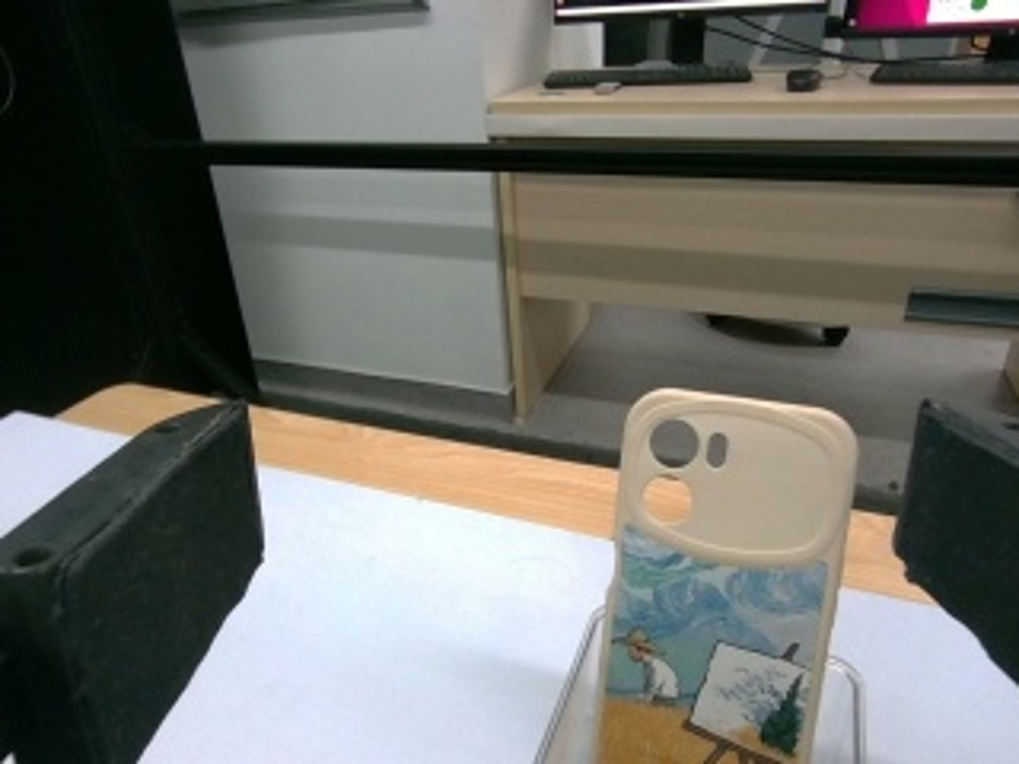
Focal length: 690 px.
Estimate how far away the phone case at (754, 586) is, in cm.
24.1
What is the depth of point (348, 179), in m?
1.561
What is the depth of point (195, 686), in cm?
34.5
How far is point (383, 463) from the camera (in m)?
0.541
